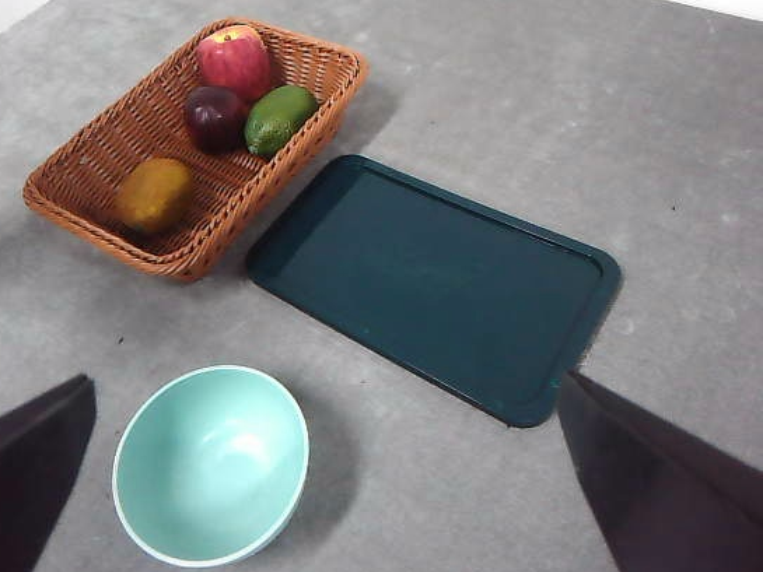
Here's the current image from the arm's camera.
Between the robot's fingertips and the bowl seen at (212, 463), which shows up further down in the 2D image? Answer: The bowl seen at (212, 463).
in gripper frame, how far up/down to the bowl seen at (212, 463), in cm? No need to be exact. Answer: 22 centimeters down.
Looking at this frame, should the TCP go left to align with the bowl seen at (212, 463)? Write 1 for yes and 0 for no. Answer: 1
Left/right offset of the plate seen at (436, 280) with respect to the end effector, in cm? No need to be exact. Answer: 9 centimeters to the right.
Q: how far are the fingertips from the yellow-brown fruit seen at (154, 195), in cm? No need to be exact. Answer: 44 centimeters.
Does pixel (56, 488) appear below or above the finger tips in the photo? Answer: Below.
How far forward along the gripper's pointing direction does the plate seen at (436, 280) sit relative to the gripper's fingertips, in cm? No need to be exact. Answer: 35 centimeters.
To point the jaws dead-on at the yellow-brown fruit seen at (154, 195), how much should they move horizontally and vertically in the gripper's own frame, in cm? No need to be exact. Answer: 14 centimeters to the left, then 8 centimeters down.
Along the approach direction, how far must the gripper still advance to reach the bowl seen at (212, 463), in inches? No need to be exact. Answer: 9 inches.
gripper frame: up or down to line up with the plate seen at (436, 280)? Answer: Down.
